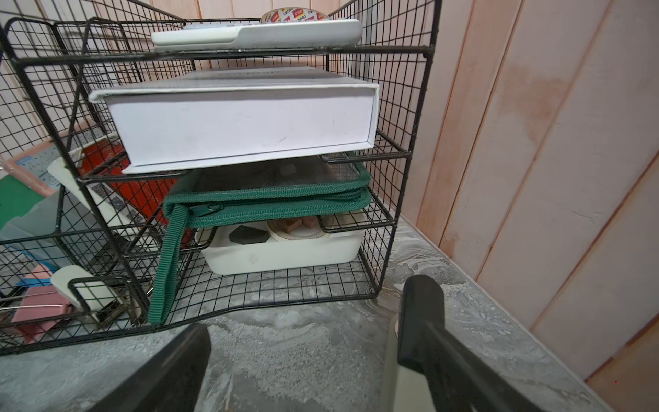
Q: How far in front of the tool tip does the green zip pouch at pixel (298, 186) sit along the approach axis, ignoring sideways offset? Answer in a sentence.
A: Measured along the approach axis, the fingertips are short of the green zip pouch at pixel (298, 186) by 4.7 inches.
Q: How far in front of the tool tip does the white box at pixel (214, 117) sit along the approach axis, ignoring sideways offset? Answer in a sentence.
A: Measured along the approach axis, the fingertips are short of the white box at pixel (214, 117) by 3.5 inches.
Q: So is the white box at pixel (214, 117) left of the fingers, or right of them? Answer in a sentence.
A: The white box at pixel (214, 117) lies to the gripper's left.
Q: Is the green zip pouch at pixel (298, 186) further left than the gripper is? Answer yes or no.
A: yes
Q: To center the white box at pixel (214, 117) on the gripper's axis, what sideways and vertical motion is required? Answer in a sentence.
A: To line the gripper up with the white box at pixel (214, 117) in its own frame, it should move 2.6 inches left and 2.7 inches up.
